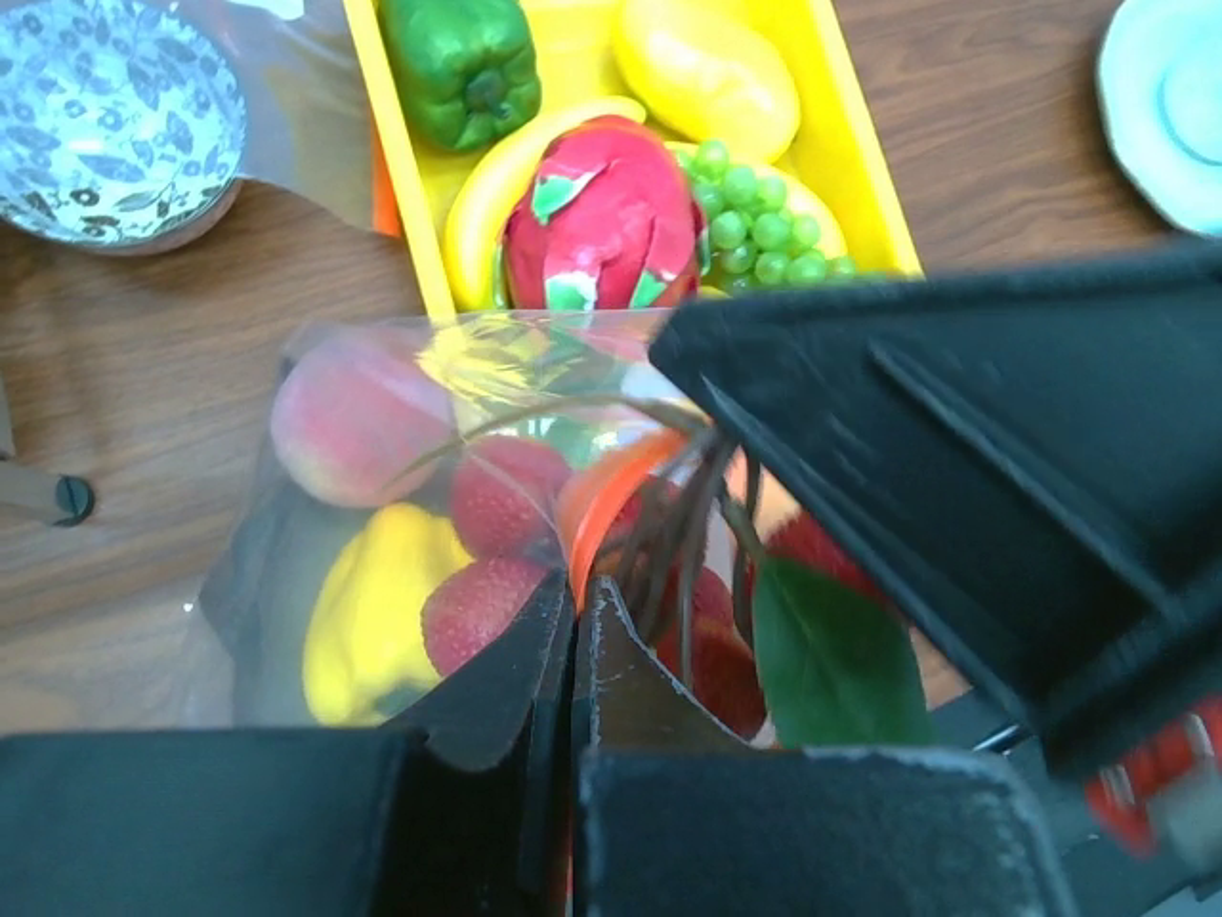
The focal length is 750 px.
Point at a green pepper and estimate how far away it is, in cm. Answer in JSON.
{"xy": [463, 63], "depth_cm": 33.9}
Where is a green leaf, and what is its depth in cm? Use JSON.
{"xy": [831, 660], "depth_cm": 14.3}
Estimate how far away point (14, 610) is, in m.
0.33
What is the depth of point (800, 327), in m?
0.11
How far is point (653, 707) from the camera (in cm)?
8.5
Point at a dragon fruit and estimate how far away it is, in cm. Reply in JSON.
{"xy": [596, 213], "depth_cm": 31.4}
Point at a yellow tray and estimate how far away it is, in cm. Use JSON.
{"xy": [863, 134], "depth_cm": 38.5}
